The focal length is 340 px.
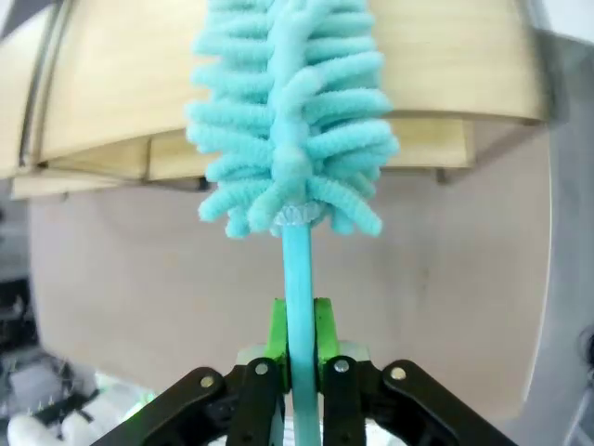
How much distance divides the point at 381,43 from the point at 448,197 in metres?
0.369

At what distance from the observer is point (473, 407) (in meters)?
0.486

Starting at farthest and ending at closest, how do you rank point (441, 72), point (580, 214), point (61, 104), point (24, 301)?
point (24, 301) > point (580, 214) > point (61, 104) > point (441, 72)

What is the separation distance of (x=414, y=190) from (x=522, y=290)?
24.8 centimetres

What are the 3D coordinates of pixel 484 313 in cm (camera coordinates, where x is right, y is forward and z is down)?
(29.7, 47.8, 13.7)

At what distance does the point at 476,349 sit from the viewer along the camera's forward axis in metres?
0.483

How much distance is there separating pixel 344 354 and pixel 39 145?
316 mm

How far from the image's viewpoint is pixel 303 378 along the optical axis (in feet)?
0.384

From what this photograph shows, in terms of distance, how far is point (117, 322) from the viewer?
0.642 meters

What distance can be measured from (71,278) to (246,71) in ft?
2.607

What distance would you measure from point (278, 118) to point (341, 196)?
33 mm

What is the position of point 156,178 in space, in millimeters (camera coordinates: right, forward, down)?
(-187, 403, -64)

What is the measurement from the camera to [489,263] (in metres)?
0.474

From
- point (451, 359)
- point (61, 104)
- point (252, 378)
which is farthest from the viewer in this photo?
point (451, 359)

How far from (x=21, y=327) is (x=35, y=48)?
2338 mm

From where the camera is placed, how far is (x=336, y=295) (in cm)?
53.4

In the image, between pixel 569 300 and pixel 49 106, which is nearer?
pixel 49 106

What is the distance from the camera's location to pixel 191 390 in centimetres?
9.1

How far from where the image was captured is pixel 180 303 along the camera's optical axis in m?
0.598

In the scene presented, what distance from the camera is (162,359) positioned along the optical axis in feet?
2.027

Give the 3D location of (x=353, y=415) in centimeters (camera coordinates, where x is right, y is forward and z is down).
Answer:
(1.4, 8.0, 5.0)

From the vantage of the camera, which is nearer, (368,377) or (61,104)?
(368,377)

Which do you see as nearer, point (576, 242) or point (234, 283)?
point (234, 283)
